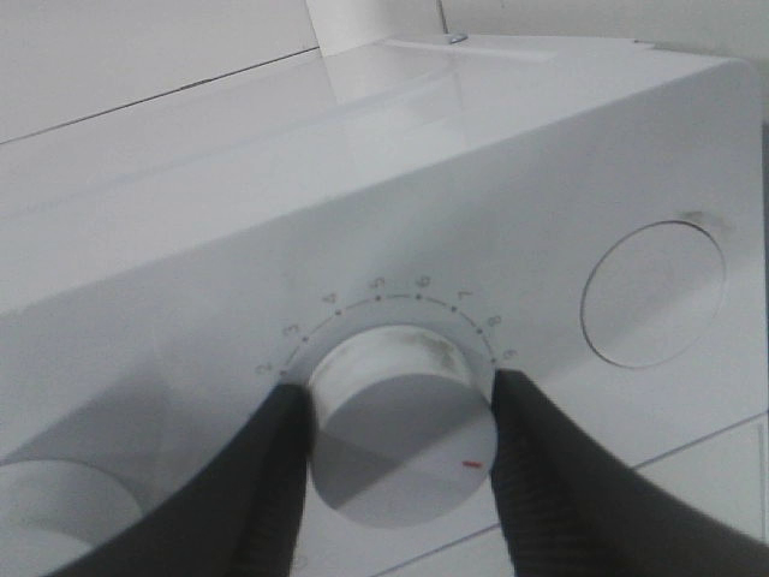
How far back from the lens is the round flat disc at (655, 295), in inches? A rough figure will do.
5in from the camera.
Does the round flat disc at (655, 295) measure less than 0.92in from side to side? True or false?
False.
